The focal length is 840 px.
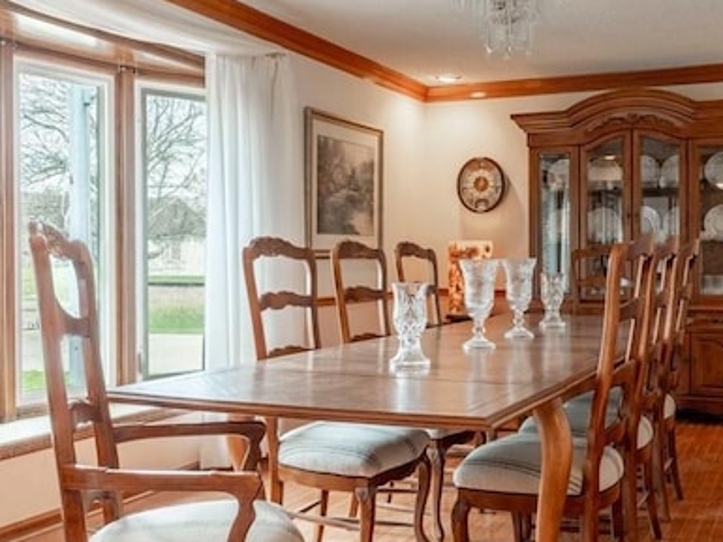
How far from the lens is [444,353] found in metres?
2.72

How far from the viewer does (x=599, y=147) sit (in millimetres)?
5526

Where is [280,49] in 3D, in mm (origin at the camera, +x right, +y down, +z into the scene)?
(-425, -1186, 4558)

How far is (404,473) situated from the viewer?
8.92 ft

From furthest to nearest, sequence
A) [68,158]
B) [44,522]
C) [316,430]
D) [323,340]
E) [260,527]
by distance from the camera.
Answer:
[323,340], [68,158], [44,522], [316,430], [260,527]

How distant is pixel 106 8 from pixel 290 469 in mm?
1973

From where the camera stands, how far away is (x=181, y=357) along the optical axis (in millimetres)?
4535

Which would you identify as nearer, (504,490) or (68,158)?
(504,490)

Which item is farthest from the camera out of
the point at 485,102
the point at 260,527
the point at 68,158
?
the point at 485,102

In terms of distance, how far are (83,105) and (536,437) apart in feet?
9.09

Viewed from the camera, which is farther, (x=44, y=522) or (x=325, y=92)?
(x=325, y=92)

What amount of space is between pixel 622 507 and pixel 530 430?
1.30ft

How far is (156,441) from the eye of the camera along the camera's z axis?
4.05 meters

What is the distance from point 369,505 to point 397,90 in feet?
13.1

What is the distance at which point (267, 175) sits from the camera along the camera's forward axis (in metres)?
4.36

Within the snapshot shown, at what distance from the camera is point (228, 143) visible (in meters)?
4.23

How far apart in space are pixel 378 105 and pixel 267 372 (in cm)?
365

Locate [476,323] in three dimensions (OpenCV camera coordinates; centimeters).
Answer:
(40, 18, 290)

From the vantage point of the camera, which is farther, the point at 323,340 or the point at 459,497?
the point at 323,340

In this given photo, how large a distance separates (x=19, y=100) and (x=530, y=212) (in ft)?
10.8

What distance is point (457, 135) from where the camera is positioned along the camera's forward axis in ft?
20.8

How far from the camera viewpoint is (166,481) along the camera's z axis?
1.58m

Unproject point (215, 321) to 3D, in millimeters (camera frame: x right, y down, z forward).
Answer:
(-699, 244, 4159)
